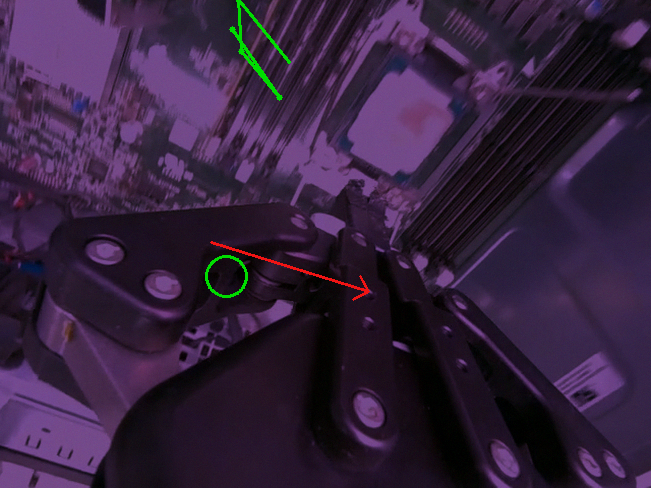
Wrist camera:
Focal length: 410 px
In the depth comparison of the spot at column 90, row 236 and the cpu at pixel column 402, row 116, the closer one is the spot at column 90, row 236.
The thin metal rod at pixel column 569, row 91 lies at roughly 7.9 inches from the camera.
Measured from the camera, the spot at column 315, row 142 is 8.6 inches away.
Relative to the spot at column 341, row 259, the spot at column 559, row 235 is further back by 4.0 inches.
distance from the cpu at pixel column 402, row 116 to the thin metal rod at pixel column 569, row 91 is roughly 3.3 inches
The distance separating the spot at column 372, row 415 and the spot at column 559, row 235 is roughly 7.3 inches.
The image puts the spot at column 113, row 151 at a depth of 8.9 inches.
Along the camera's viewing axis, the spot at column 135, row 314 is 2.5 inches out.
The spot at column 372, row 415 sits 2.4 inches from the camera.
